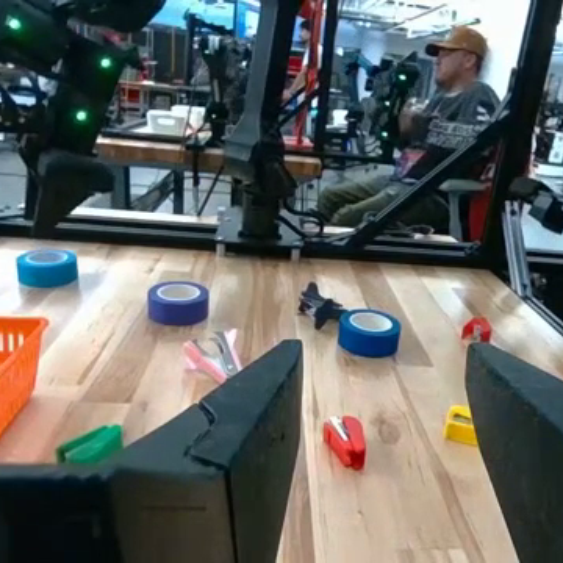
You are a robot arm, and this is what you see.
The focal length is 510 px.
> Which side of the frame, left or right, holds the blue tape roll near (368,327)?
right
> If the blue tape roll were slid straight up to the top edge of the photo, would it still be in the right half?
yes
